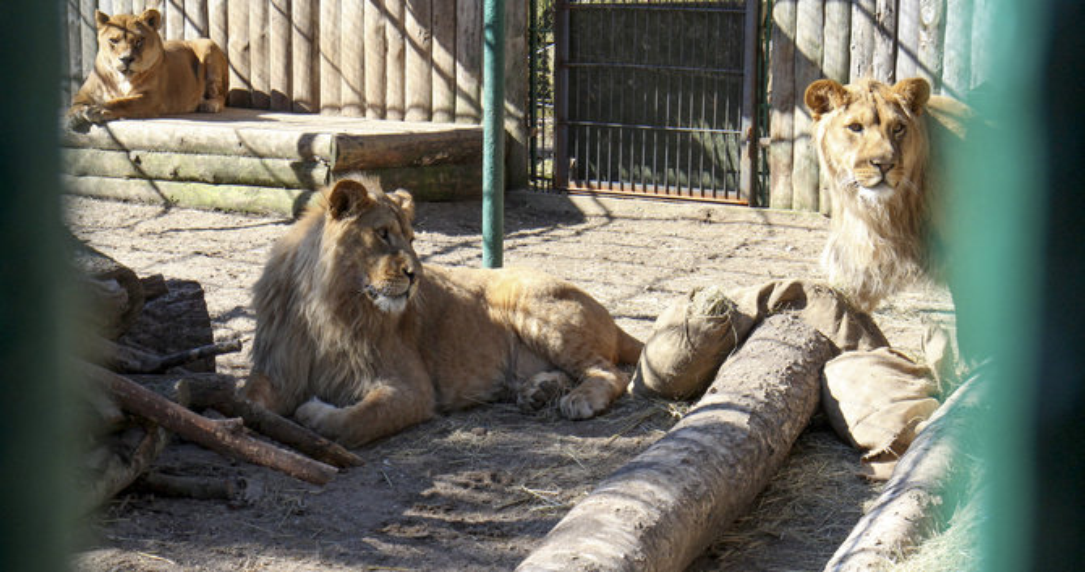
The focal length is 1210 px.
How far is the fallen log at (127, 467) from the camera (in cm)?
407.0
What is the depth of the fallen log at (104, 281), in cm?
462.1
